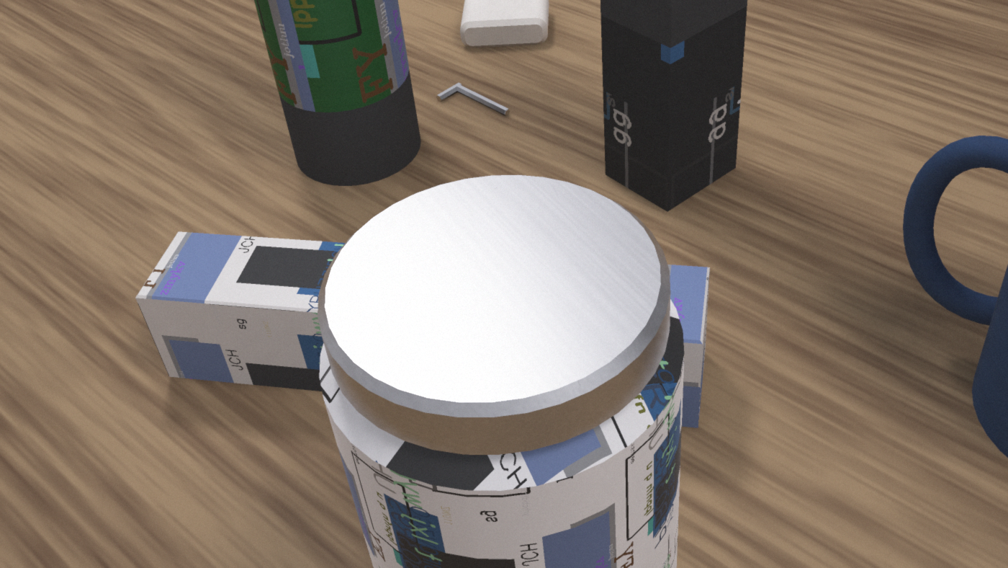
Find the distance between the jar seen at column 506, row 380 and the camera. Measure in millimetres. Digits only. 206
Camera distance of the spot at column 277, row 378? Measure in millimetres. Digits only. 401
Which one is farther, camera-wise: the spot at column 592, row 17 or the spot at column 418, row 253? spot at column 592, row 17
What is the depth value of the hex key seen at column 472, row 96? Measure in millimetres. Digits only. 538
